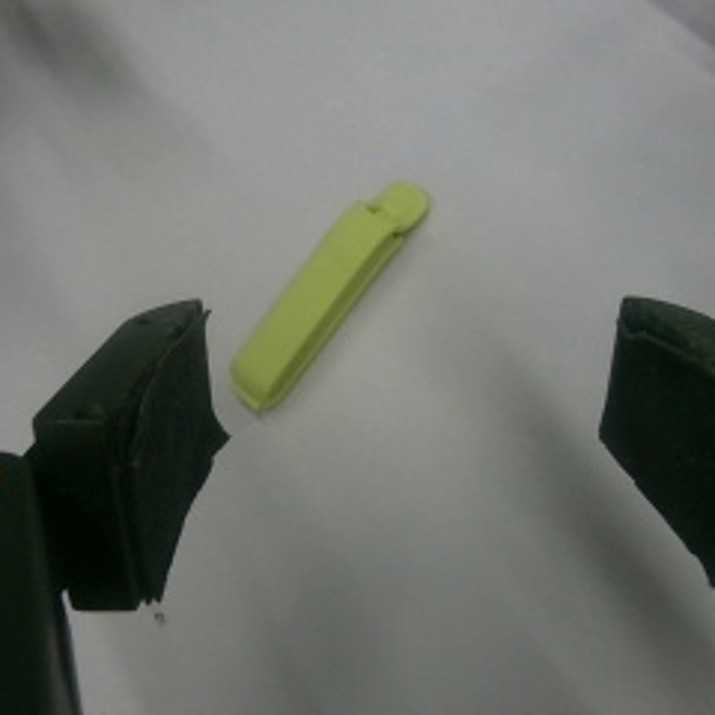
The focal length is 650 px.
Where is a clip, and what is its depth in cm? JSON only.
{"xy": [323, 293], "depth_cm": 15.4}
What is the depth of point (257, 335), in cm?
15.6
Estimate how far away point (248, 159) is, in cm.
18.6
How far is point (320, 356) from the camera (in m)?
0.163
